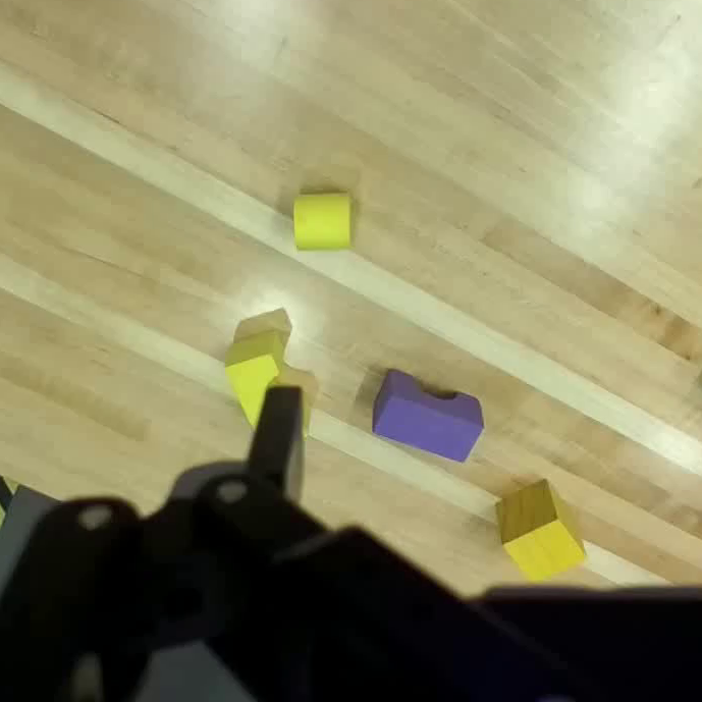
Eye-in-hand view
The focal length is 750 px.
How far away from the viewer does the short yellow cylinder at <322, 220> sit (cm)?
approximately 48.0 cm

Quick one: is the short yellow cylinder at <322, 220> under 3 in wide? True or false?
true

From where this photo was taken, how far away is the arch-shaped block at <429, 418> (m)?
approximately 0.549 m

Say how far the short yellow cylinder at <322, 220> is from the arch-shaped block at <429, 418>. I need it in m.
approximately 0.169 m

